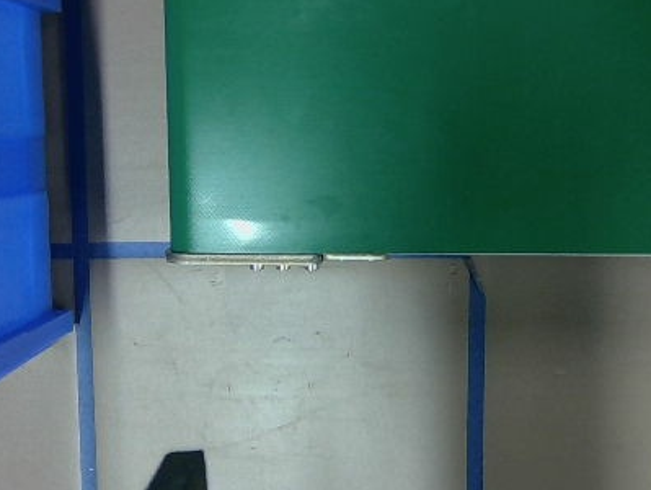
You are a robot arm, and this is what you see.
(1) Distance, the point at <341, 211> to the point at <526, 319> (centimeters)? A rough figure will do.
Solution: 15 cm
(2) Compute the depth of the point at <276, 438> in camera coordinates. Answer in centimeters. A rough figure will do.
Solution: 49 cm
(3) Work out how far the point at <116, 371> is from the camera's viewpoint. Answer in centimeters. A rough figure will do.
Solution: 50 cm
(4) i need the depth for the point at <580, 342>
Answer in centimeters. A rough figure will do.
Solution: 46 cm
